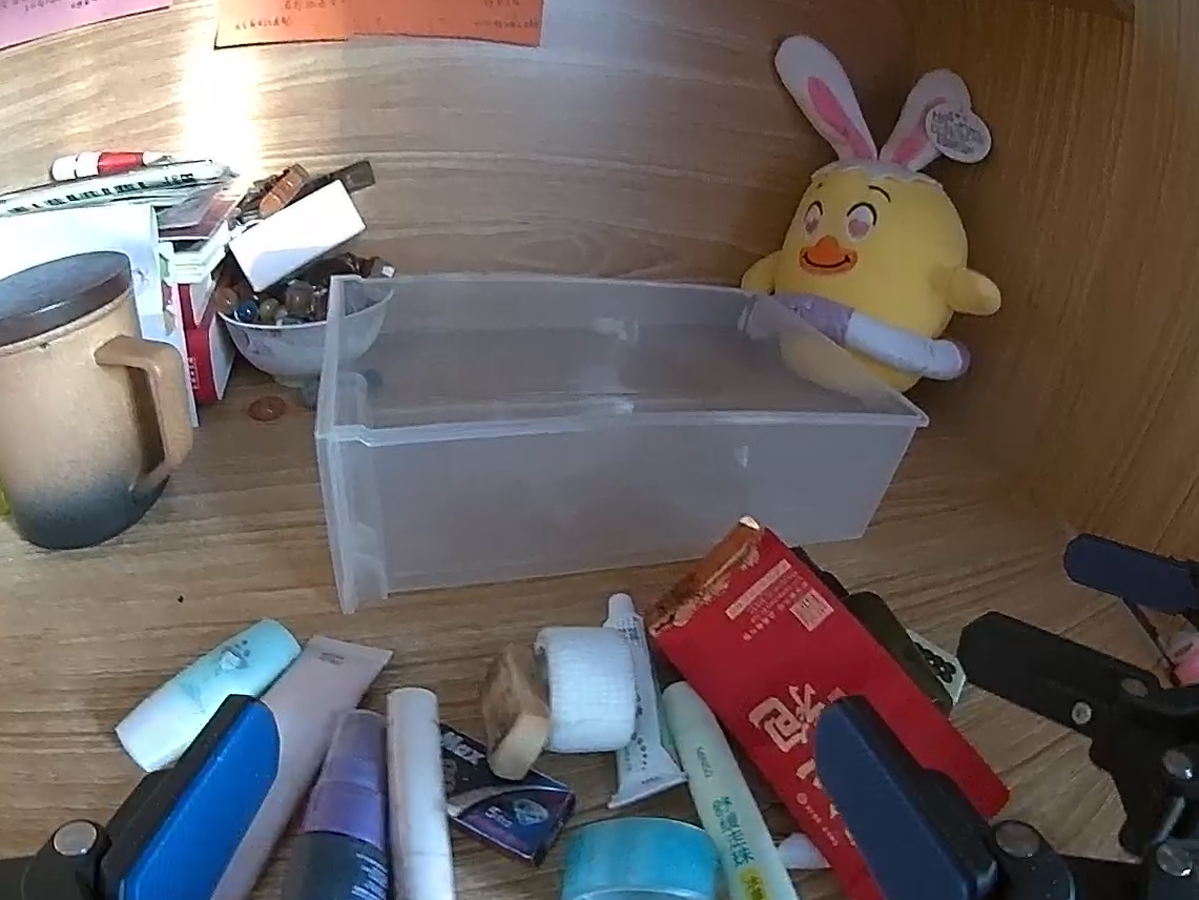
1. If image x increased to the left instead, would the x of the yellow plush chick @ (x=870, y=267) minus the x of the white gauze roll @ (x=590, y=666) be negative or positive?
Negative
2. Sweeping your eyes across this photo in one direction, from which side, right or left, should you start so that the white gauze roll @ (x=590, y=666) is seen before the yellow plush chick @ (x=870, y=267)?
Left
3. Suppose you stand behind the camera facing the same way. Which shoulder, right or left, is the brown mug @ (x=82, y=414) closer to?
Left
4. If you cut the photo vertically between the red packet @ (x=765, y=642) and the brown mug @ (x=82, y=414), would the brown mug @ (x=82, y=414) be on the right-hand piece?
No
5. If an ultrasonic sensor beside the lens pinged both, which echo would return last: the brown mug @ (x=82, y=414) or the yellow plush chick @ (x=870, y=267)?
The yellow plush chick
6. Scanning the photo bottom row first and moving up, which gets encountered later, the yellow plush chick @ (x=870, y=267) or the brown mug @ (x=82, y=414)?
The yellow plush chick
